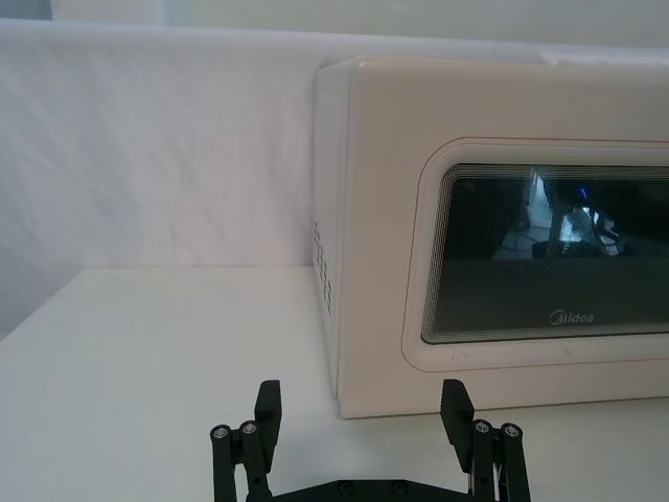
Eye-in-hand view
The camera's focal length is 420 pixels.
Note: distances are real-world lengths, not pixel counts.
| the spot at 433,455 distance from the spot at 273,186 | 36.1 cm |
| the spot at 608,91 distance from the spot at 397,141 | 12.0 cm |
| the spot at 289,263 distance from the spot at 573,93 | 41.6 cm |
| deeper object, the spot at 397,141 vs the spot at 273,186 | the spot at 273,186 |
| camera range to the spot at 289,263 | 57.5 cm |
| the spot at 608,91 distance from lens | 22.4 cm |
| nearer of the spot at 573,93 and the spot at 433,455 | the spot at 573,93 |
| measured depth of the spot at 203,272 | 54.5 cm |
